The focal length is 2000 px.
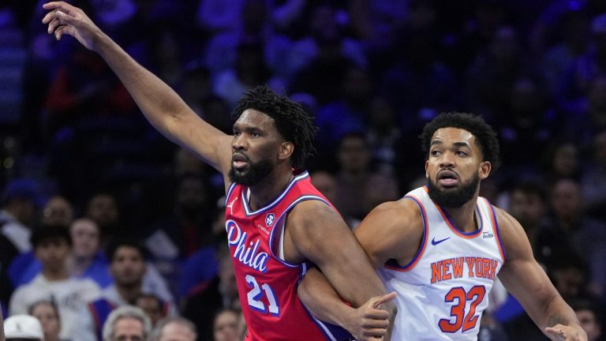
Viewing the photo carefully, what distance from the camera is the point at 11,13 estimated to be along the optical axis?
21139 millimetres

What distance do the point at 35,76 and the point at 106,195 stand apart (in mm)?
3206

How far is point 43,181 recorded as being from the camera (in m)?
18.3

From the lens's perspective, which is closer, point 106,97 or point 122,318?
point 122,318

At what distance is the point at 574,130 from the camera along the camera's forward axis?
17.8 m

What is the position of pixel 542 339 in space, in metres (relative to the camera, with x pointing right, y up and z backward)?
(1.67, -1.18, -13.94)

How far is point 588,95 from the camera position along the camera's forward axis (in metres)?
17.8

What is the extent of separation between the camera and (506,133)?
1756cm

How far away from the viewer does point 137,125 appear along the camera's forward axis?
18.6 meters

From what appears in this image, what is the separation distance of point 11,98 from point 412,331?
37.7 ft

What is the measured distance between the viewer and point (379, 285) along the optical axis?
8364mm

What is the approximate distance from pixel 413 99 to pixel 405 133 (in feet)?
4.06

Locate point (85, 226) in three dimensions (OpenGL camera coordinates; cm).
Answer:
(-167, -43, -1535)

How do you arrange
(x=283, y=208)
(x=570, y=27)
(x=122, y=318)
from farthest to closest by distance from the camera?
(x=570, y=27) > (x=122, y=318) > (x=283, y=208)

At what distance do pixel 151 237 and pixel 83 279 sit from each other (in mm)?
1471

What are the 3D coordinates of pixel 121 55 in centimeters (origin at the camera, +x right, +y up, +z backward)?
(-90, 57, -988)

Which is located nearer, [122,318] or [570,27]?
[122,318]

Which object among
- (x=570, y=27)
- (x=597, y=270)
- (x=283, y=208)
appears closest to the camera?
(x=283, y=208)

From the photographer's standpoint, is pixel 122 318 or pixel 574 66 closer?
pixel 122 318

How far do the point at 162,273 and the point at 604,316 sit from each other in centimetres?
373

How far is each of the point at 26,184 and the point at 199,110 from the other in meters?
2.33

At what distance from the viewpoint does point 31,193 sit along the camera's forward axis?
16.7 meters

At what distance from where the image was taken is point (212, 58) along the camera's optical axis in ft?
66.2
